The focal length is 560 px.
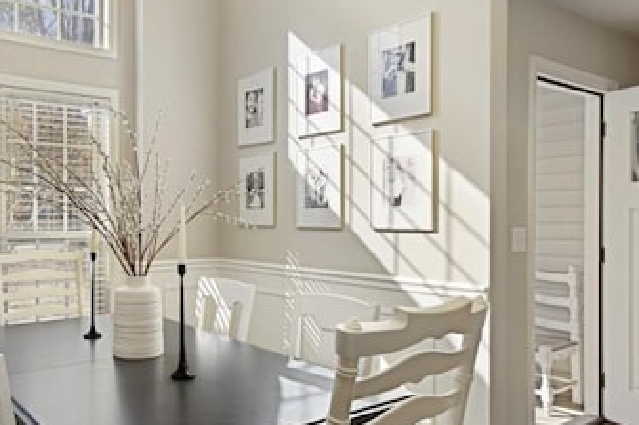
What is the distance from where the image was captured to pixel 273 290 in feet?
12.1

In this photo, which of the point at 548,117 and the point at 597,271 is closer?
the point at 597,271

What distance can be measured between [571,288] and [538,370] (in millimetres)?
625

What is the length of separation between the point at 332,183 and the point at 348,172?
121 mm

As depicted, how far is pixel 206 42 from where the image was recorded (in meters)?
4.09

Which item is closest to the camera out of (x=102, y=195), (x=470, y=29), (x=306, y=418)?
(x=306, y=418)

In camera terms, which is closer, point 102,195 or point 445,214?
point 445,214

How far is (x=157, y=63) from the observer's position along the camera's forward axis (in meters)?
3.77

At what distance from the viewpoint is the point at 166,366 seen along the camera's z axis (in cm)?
183

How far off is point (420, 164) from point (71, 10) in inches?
96.4

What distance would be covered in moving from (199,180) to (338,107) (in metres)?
1.29

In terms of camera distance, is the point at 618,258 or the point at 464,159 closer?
the point at 464,159

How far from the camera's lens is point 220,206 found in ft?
13.4

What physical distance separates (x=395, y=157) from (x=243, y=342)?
1259 millimetres

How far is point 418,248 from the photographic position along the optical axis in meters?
2.86

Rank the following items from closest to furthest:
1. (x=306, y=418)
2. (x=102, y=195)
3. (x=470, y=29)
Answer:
(x=306, y=418) → (x=470, y=29) → (x=102, y=195)

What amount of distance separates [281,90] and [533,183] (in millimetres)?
1545

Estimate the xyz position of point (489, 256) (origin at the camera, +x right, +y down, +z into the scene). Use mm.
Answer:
(693, 192, 2600)

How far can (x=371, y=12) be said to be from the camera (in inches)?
122

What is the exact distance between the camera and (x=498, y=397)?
8.73 ft

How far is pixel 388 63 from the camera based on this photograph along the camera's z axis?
2977 mm

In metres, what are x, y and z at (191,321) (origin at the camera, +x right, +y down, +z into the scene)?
(-0.82, 0.70, 3.49)

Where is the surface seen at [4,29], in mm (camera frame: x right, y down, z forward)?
(-1901, -1116, 3131)
